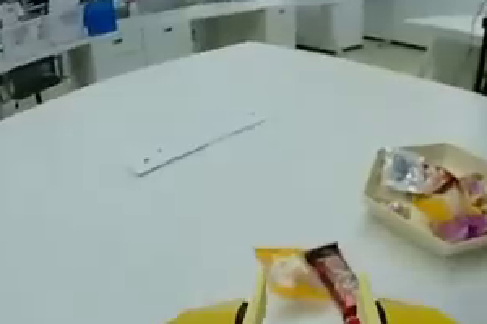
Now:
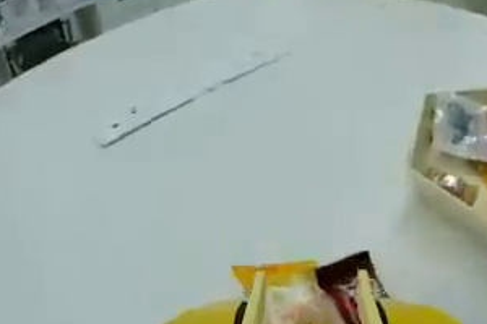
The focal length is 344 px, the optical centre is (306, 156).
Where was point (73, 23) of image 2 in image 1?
[65, 59]
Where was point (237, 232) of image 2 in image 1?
[251, 233]
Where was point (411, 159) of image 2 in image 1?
[365, 190]
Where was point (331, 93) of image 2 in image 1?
[312, 146]
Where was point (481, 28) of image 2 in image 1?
[435, 94]
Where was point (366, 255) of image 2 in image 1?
[335, 245]
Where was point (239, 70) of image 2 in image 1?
[241, 125]
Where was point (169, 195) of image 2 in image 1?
[199, 210]
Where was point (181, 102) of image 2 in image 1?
[197, 147]
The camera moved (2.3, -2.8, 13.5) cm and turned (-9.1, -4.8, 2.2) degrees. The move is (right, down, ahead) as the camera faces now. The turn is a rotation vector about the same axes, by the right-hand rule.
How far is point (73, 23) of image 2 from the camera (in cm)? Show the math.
Same point in image 1: (65, 59)
Lens distortion: too large to triangulate
Depth by eye ≈ 213.3 cm
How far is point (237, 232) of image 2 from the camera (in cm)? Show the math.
Same point in image 1: (251, 233)
Lens distortion: small
Without the rotation = (251, 233) rotated by (9.1, 4.8, -2.2) degrees = (283, 178)
Parallax in y = 178 - 232 = -54 px
Pixels from centre = 178 - 156 = 22 px
Depth = (focal length * move down - pixels from centre * move ahead) / parallax = (344 * (-2.8) - 22 * 13.5) / (-54) = (-963.2 - 297) / (-54) = -1260.2 / (-54) = 23.3 cm
